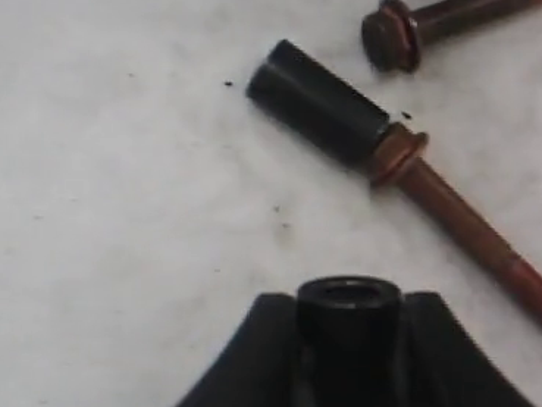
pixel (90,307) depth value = 18.3 cm
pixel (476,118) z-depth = 19.5 cm
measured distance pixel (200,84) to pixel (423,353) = 11.2 cm
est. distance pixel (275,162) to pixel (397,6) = 5.1 cm
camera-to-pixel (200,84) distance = 18.8 cm
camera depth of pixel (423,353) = 9.6 cm
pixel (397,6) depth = 17.8 cm
